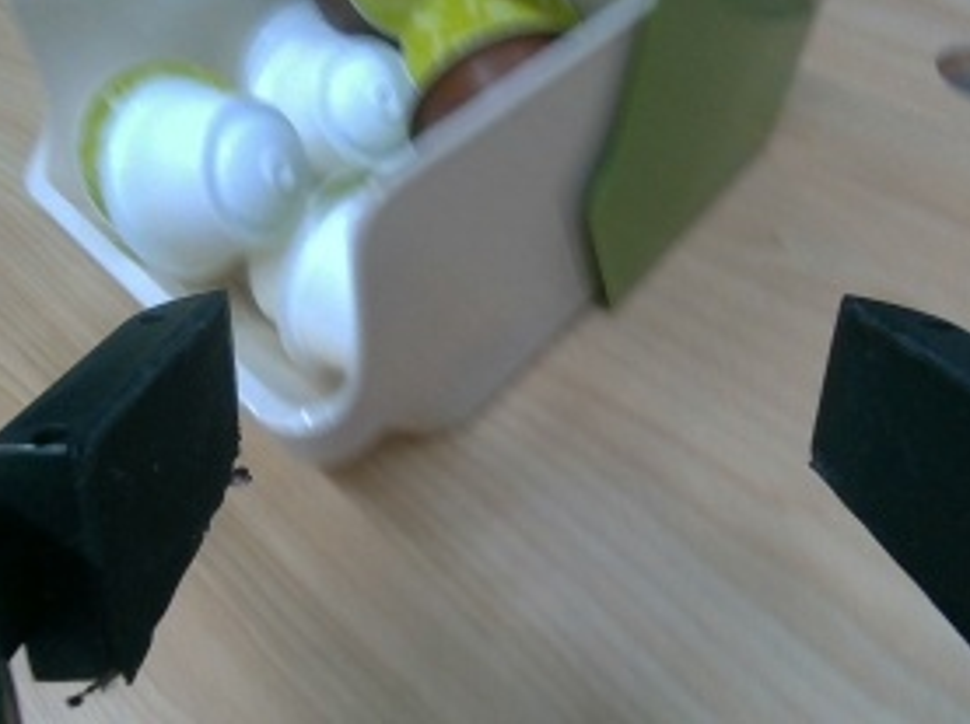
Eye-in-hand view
Give me the width of the white cup at pixel <201, 162>, please.
(a) 1.4 in
(b) 2.0 in
(c) 1.0 in
b
Range to the white cup at pixel <201, 162>?
(a) 7.1 in
(b) 13.4 in
a
